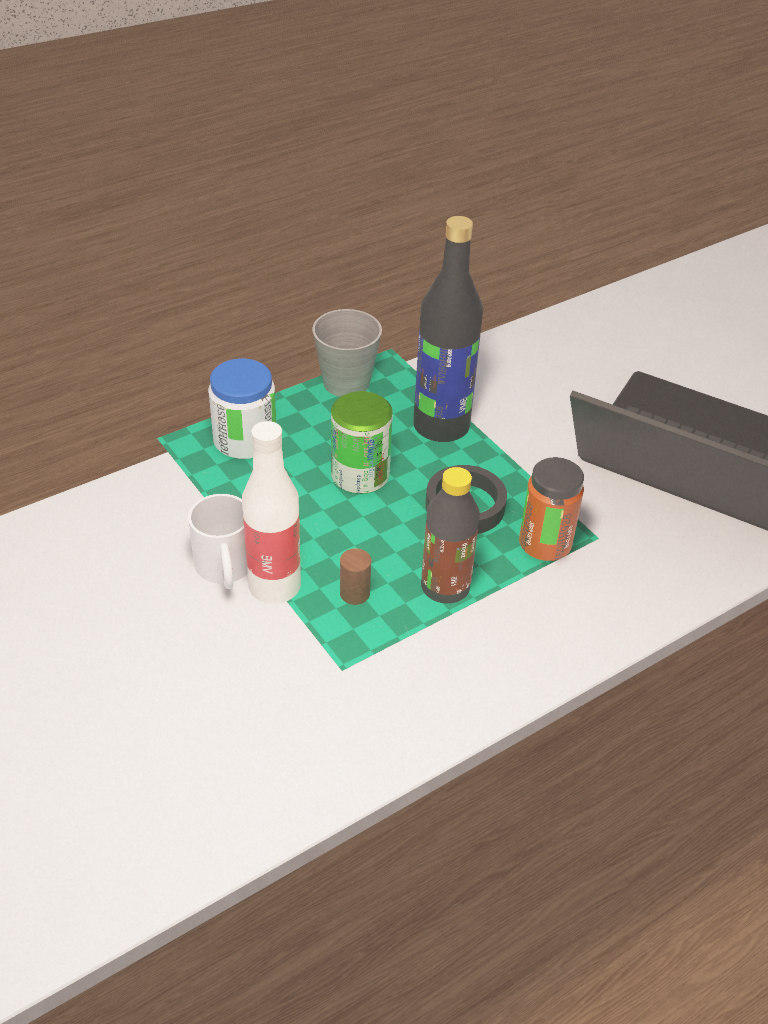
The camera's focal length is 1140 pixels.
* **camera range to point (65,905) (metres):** 1.0
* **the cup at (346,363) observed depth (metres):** 1.5
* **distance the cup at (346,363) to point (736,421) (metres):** 0.5
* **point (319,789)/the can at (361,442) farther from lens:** can at (361,442)
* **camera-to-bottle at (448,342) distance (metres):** 1.4
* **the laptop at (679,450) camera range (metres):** 1.3
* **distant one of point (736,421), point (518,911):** point (518,911)
